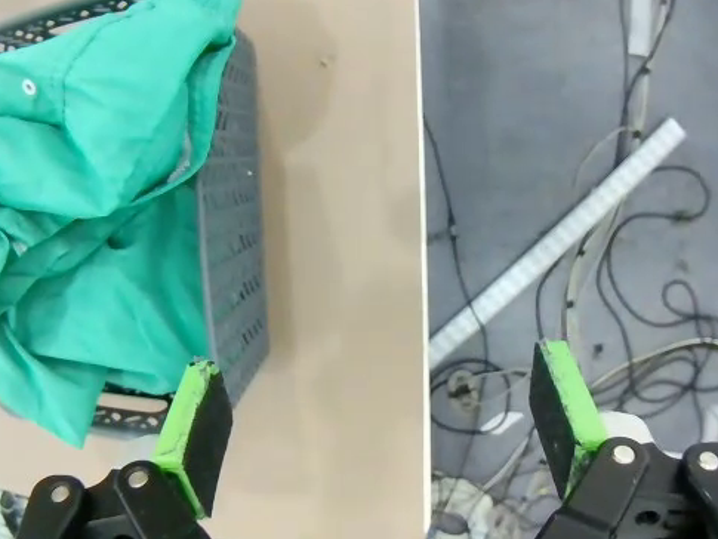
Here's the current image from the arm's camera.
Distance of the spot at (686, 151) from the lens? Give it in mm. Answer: It's 1175 millimeters away.
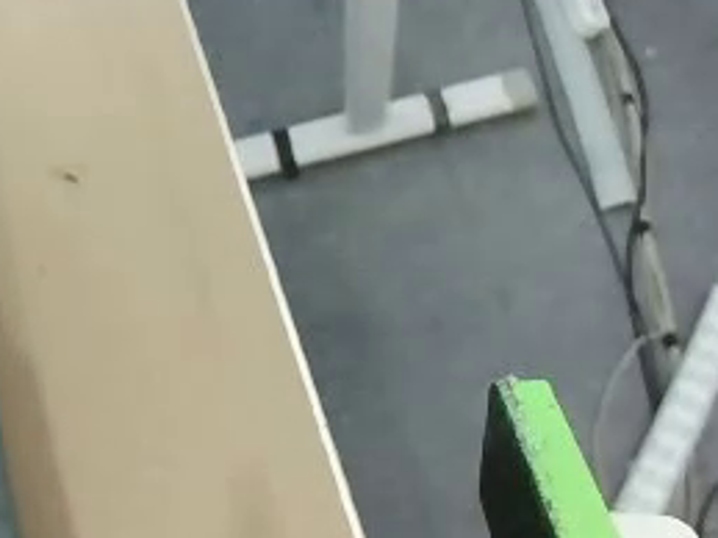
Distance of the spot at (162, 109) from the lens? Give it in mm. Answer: It's 449 millimeters away.
